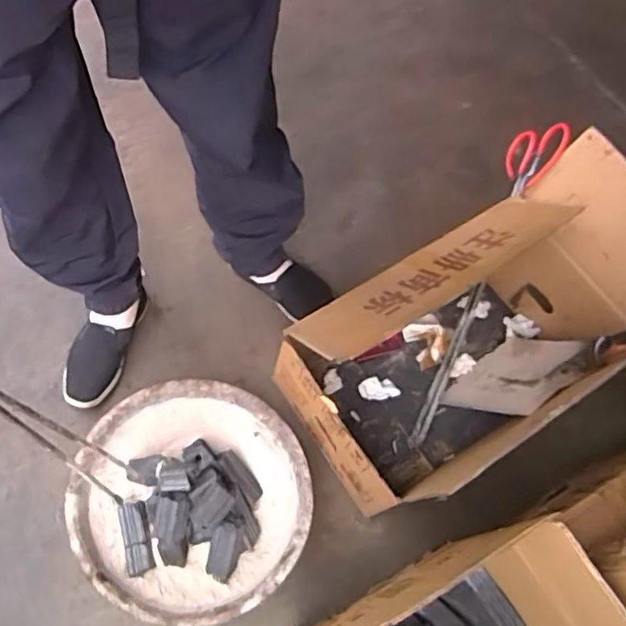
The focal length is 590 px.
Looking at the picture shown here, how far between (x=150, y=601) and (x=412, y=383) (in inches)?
22.51

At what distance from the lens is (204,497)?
2.704 ft

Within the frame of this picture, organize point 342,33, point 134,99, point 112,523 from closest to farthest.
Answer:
point 112,523, point 134,99, point 342,33

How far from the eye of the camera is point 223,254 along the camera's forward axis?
102.5cm

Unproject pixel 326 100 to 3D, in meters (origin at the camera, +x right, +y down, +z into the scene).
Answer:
(0.023, -0.460, 1.331)

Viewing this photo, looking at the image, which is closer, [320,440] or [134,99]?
[320,440]

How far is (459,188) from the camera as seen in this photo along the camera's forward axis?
4.122ft

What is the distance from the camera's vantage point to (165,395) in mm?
915

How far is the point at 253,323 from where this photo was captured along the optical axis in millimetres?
1084

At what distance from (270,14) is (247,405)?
21.47 inches

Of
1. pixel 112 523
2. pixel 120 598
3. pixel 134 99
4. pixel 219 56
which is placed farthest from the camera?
pixel 134 99

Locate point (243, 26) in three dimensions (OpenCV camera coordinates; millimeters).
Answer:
(-75, -294, 625)

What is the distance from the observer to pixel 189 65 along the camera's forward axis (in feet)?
2.065

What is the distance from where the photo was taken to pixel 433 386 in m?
1.022

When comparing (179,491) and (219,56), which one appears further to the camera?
(179,491)

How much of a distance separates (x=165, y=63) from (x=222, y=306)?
1.742ft

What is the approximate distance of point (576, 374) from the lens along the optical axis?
83.7 centimetres

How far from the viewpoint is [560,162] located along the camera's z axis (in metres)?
0.989

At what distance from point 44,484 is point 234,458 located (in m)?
0.325

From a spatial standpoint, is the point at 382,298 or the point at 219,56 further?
the point at 382,298

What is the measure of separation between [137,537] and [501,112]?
1.134 metres

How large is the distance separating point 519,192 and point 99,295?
2.362 feet

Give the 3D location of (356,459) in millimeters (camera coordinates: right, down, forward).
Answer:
(61, 214, 845)
